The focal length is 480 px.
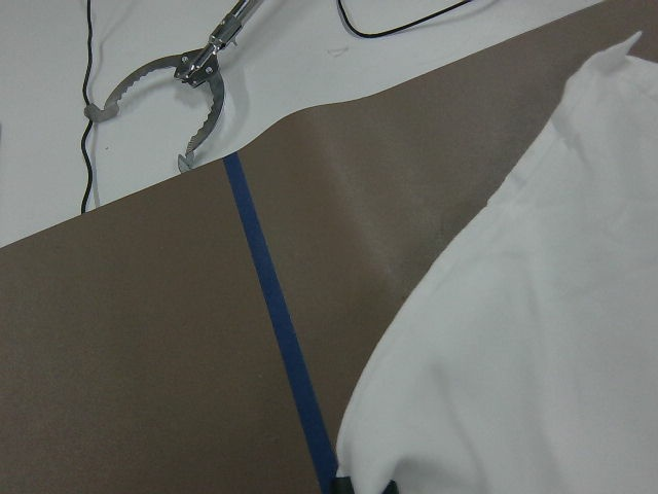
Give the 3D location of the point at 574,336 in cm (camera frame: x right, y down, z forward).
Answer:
(10.9, 3.8, 21.3)

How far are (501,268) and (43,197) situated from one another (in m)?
0.434

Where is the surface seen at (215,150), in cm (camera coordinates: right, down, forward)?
(-10.7, -9.3, 45.0)

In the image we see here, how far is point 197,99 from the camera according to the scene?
485mm

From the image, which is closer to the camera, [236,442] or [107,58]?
[236,442]

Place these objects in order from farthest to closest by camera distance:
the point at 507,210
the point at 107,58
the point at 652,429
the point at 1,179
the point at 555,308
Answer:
the point at 107,58
the point at 1,179
the point at 507,210
the point at 555,308
the point at 652,429

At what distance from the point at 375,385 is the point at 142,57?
0.490 metres

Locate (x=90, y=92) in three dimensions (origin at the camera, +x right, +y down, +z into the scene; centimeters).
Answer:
(-26.3, -17.4, 52.5)

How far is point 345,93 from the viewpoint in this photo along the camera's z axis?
0.453 meters

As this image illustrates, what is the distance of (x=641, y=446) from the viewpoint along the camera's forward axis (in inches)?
7.44

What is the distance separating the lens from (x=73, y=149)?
0.487m

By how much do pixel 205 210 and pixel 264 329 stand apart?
88 millimetres

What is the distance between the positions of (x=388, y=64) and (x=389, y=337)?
33.2 cm

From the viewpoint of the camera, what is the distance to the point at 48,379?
0.256 m

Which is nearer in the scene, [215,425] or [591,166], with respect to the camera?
[215,425]

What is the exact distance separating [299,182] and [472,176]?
0.098m

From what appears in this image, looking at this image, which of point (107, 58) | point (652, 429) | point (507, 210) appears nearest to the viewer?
point (652, 429)

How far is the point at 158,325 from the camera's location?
25.8 centimetres

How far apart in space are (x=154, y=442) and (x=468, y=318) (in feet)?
0.524

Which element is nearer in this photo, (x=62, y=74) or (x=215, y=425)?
(x=215, y=425)

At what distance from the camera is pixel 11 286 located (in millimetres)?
289

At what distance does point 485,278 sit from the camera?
22.7 centimetres

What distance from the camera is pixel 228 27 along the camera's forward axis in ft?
1.576
